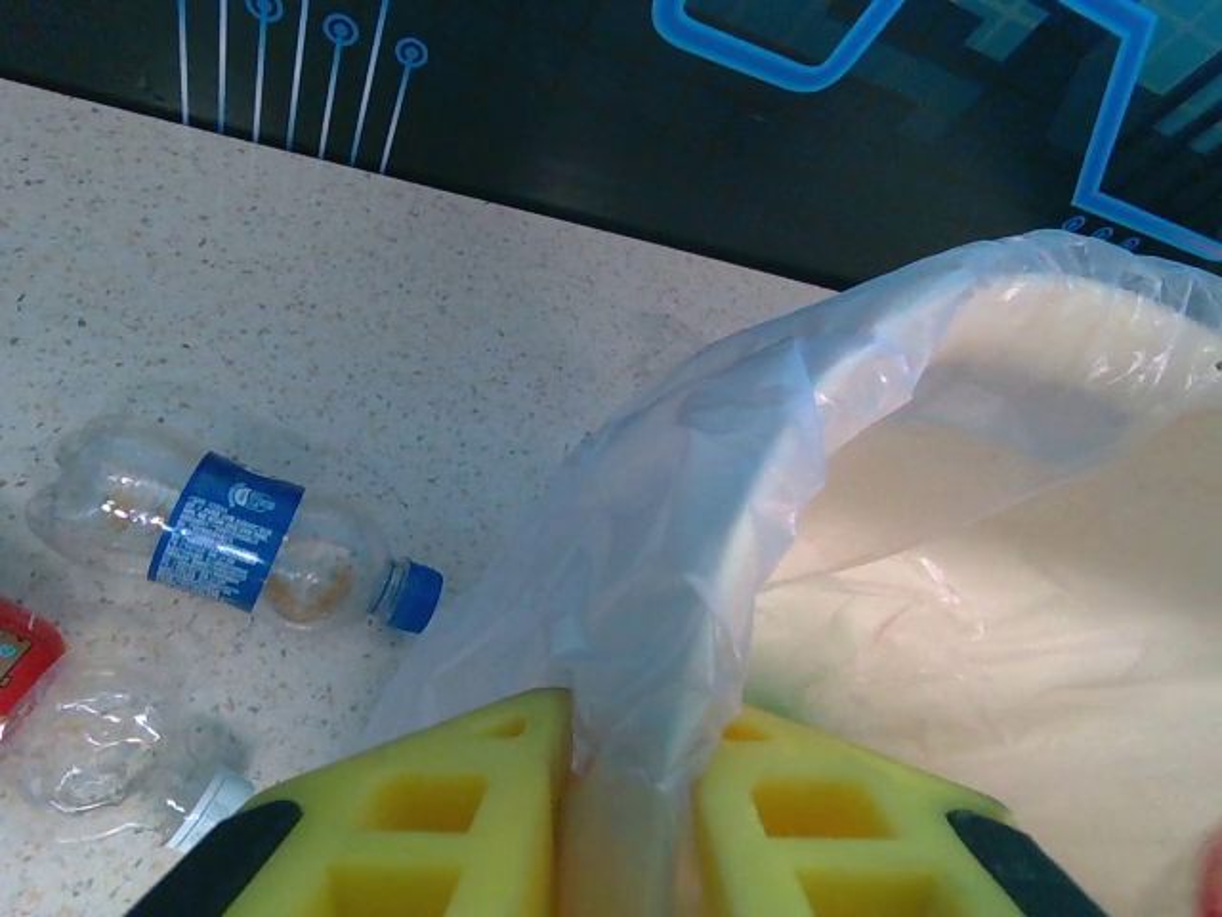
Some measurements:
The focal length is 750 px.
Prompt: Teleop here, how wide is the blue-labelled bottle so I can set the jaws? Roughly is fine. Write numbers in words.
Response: five centimetres

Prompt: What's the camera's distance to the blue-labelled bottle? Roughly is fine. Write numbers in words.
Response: twenty-nine centimetres

